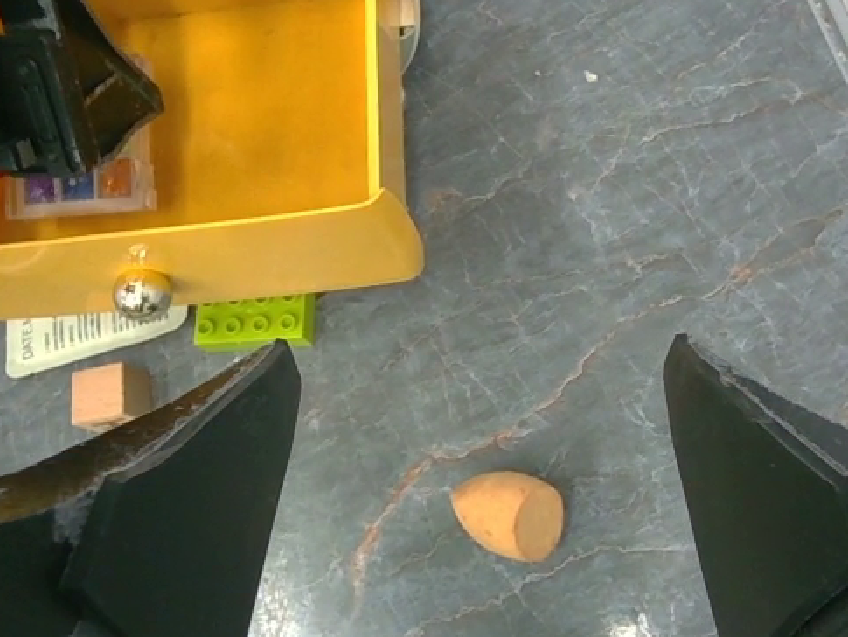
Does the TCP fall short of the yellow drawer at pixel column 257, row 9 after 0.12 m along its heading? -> yes
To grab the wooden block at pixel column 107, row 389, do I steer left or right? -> Hmm, left.
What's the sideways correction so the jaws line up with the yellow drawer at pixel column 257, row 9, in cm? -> 12.0 cm to the left.
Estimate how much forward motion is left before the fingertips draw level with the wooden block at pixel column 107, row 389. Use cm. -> 12.7 cm in the pointing direction.
